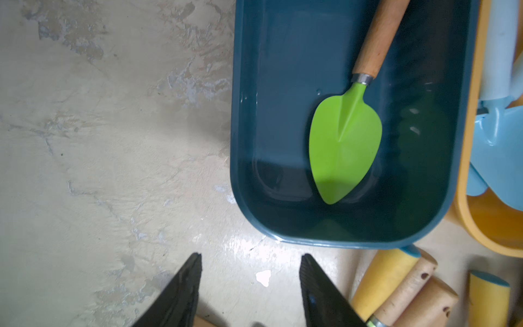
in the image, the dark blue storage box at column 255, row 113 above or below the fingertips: above
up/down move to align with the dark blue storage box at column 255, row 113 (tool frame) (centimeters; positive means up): 4.2
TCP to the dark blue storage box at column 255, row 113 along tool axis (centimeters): 12.6
